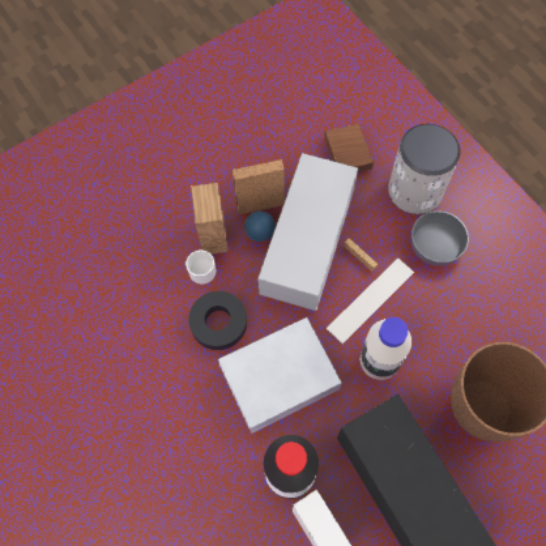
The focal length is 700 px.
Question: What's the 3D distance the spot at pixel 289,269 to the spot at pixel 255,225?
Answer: ~8.2 cm

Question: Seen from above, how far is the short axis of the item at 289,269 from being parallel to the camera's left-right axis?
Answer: ~20 degrees

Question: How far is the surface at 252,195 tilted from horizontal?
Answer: ~90 degrees

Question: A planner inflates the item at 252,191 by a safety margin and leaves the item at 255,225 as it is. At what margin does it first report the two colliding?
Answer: ~1.3 cm

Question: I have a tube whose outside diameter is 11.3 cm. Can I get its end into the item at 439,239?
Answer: No

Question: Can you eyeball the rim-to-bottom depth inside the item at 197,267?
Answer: ~2.6 cm

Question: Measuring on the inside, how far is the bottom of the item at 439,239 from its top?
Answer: ~2.3 cm

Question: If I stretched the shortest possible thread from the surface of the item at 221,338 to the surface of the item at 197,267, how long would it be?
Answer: ~2.0 cm

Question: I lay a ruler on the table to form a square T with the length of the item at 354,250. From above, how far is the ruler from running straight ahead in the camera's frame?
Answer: ~46 degrees

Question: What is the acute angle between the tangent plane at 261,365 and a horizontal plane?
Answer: ~0 degrees

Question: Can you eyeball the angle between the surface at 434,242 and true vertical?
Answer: ~90 degrees

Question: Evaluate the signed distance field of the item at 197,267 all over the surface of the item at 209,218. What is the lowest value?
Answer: ~0.5 cm

